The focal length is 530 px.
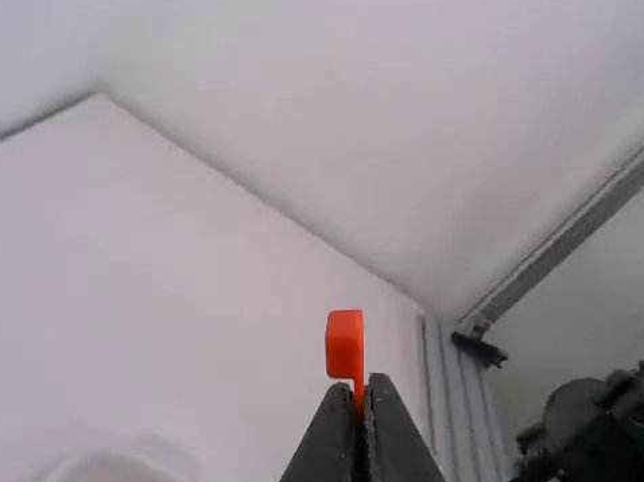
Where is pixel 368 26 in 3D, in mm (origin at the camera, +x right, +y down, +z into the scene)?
(72, -331, 790)

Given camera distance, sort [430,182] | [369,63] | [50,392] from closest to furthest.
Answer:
[50,392] → [369,63] → [430,182]

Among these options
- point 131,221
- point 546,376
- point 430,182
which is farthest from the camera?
point 546,376

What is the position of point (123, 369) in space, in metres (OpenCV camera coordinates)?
(-0.197, 0.128, 0.544)

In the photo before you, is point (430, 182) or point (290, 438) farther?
point (430, 182)

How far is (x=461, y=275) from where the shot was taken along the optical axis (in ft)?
3.203

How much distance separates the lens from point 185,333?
626mm

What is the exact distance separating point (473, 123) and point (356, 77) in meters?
0.205

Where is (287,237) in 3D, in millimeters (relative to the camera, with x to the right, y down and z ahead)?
(-58, -7, 918)

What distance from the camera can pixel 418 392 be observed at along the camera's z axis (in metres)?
0.806

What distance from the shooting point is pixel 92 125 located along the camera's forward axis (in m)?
0.820

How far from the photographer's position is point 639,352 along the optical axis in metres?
0.982

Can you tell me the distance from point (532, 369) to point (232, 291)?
2.120 feet

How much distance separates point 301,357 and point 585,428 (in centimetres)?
53.1

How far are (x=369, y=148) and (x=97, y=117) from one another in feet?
1.440

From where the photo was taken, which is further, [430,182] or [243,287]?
[430,182]

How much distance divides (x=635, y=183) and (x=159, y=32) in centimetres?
80.6

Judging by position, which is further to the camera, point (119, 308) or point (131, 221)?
point (131, 221)

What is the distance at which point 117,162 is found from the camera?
790 millimetres

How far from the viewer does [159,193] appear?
31.29 inches

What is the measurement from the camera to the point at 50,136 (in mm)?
742

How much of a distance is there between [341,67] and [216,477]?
0.604 metres

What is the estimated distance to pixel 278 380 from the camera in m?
0.657
